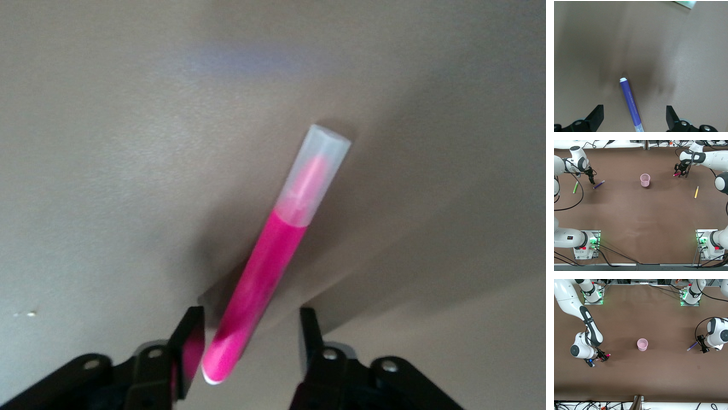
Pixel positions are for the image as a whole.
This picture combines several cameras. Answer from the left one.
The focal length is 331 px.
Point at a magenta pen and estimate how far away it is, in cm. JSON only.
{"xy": [266, 279], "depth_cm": 14.0}
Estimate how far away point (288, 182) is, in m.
0.129
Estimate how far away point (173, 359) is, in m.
0.117
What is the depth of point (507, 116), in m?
0.115
